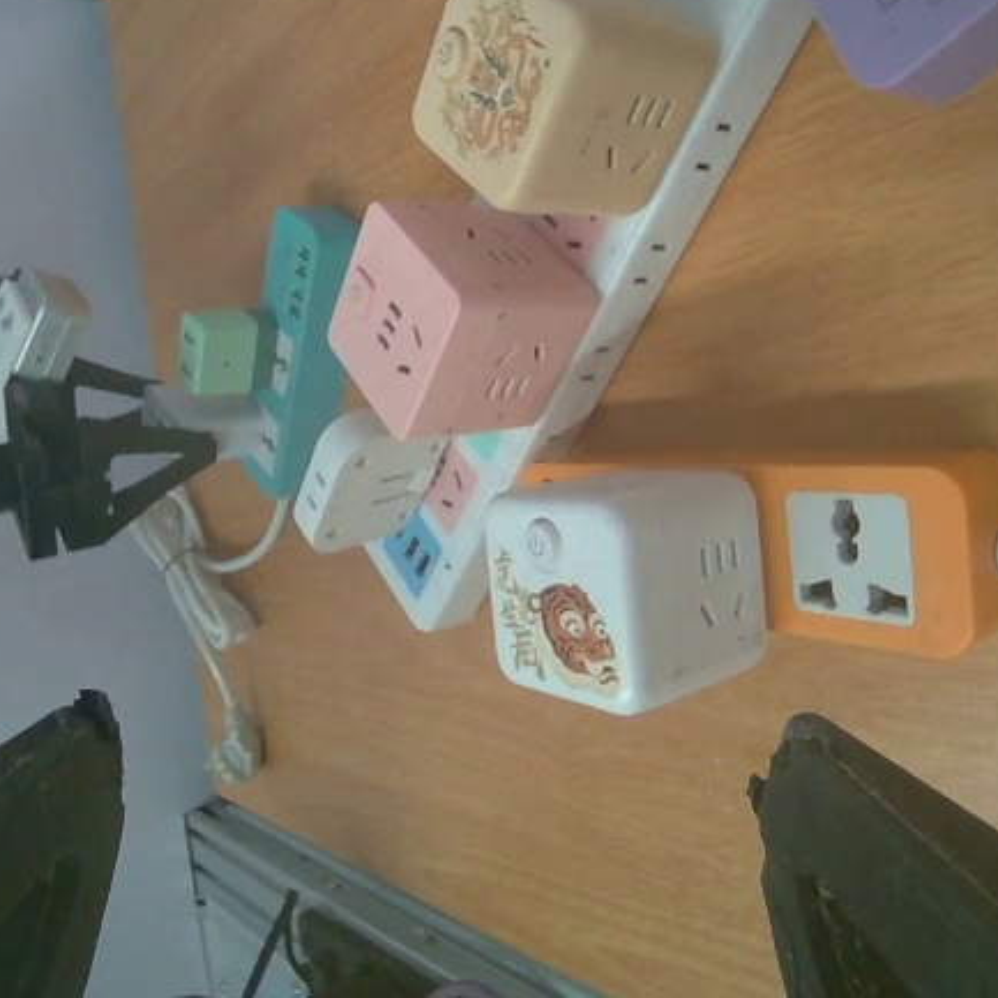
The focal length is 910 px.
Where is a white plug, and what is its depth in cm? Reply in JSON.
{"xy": [623, 572], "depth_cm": 22.2}
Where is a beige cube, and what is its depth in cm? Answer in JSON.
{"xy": [563, 81], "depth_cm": 22.4}
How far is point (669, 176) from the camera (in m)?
0.27
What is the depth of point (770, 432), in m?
0.29
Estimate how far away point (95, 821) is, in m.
0.09
